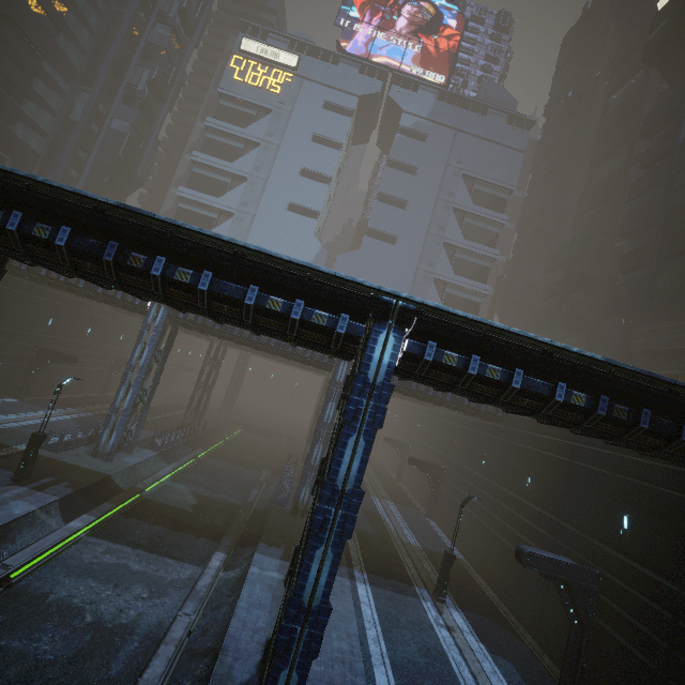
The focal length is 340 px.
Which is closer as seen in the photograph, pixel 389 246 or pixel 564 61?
pixel 389 246

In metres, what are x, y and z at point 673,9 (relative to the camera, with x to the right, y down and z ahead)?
(33.55, -33.77, 34.69)

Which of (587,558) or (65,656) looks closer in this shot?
(65,656)

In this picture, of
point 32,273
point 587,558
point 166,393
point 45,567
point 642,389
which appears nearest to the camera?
point 642,389

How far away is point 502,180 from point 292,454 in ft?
172

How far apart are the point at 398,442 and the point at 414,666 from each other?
31.7m

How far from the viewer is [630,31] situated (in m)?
51.2

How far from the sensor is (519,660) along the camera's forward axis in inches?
599

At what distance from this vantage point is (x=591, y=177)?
49531 mm

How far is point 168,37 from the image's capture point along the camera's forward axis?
158ft

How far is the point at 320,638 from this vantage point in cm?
878

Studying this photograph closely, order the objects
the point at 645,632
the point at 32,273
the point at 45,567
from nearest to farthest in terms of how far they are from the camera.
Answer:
the point at 645,632 → the point at 45,567 → the point at 32,273

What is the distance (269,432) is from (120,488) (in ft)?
101

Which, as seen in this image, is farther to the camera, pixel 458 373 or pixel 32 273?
pixel 32 273

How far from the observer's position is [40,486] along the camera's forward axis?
1745cm

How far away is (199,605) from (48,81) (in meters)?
56.4

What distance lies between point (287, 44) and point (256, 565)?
70.3 metres

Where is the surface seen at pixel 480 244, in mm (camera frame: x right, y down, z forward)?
(21509, -15316, 53562)

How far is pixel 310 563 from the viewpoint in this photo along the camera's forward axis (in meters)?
8.98

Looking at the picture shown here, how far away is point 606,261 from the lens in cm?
4103

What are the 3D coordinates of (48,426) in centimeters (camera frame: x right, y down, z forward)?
(-2234, 639, 2605)

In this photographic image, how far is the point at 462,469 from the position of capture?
96.2 feet

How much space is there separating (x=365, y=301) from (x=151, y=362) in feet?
74.2
